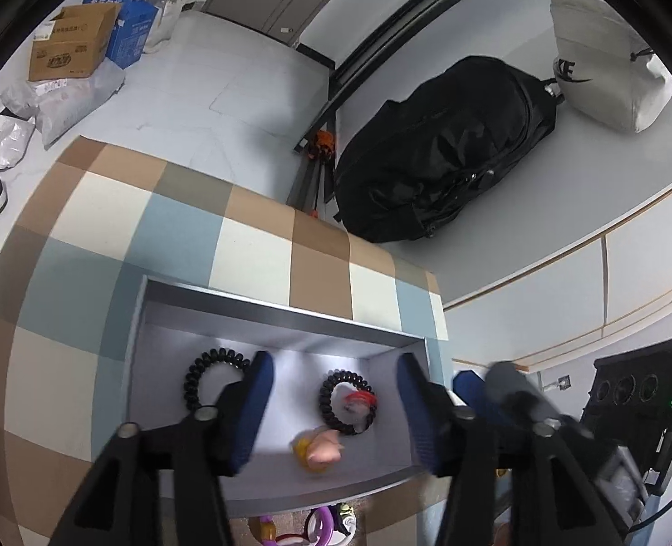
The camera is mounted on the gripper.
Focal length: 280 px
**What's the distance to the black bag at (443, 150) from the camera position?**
372 millimetres

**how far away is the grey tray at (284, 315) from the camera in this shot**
140 millimetres

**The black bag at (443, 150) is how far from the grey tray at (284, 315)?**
364 millimetres

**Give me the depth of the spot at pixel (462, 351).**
793 millimetres

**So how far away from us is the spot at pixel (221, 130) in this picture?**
851 millimetres

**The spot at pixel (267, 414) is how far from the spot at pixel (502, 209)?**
464 millimetres

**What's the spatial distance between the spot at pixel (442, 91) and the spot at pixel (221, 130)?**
779 millimetres

